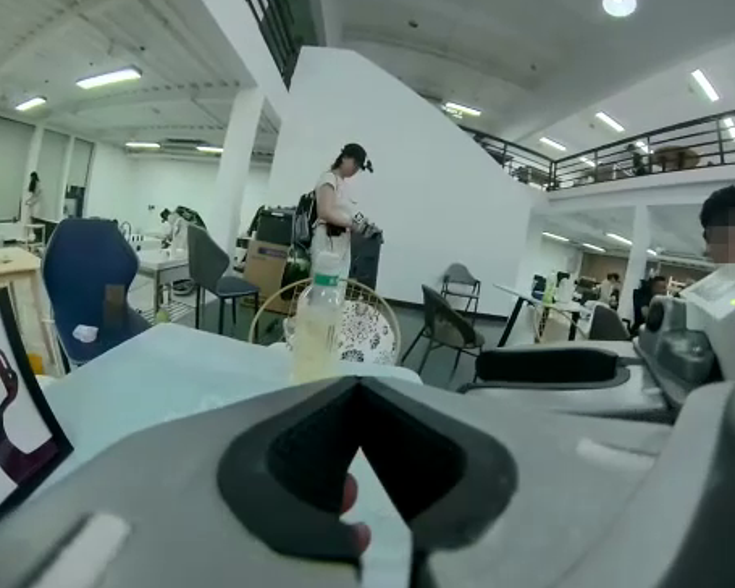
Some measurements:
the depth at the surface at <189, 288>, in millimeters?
Approximately 2731 millimeters.
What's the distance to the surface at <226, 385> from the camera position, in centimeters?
The surface at <226, 385> sits about 37.7 centimeters away.
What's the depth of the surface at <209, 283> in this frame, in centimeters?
About 133.4 centimeters.
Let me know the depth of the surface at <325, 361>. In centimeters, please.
The camera is 40.9 centimeters from the surface at <325, 361>.
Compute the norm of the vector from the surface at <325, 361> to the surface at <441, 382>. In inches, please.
That's roughly 68.1 inches.
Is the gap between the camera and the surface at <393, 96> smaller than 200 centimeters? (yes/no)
no
